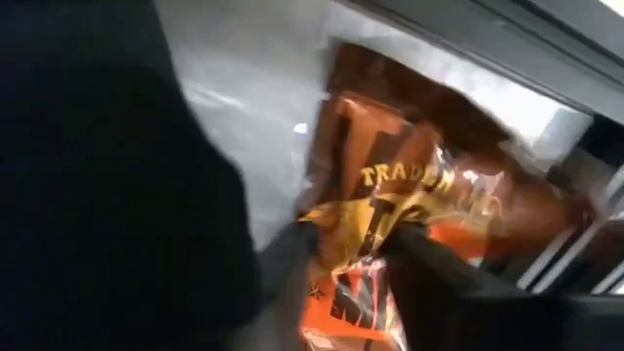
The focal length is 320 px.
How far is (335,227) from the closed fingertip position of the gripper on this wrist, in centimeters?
2.0

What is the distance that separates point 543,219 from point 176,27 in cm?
13.0

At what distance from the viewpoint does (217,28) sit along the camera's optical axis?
6.5cm

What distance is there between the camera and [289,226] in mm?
97

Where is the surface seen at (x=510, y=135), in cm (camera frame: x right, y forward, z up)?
(6.2, 10.1, 1.4)

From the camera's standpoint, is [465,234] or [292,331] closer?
[292,331]

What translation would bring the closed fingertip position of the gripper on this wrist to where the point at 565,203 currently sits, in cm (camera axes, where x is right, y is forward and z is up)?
(8.1, 0.7, 0.9)

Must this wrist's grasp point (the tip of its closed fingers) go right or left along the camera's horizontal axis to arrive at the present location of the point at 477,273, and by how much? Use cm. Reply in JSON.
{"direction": "right", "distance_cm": 2.3}

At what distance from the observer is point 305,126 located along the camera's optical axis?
8.3 cm

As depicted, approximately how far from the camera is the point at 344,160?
3.35 inches

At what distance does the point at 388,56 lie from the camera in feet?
0.265

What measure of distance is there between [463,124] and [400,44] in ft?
0.109

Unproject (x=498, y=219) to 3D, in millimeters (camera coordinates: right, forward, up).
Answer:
(62, 109, -15)

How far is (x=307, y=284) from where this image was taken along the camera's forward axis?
92mm

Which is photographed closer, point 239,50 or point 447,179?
point 239,50

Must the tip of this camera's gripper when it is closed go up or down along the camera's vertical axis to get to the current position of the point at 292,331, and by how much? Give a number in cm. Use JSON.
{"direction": "down", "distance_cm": 1.9}

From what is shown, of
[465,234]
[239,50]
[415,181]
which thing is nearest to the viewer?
[239,50]

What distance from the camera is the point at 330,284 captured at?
95 mm

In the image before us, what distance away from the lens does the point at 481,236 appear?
112mm

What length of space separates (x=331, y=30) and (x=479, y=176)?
0.064 m

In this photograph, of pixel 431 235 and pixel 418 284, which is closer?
pixel 418 284

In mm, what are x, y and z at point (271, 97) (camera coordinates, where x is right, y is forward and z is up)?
(-11, 76, 19)

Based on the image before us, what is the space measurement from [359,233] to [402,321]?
27 millimetres

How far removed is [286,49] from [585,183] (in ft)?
0.391

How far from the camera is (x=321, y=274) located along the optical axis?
0.092 meters

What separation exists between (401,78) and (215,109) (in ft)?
0.159

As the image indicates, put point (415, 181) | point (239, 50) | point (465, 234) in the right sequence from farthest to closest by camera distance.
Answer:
point (465, 234) > point (415, 181) > point (239, 50)
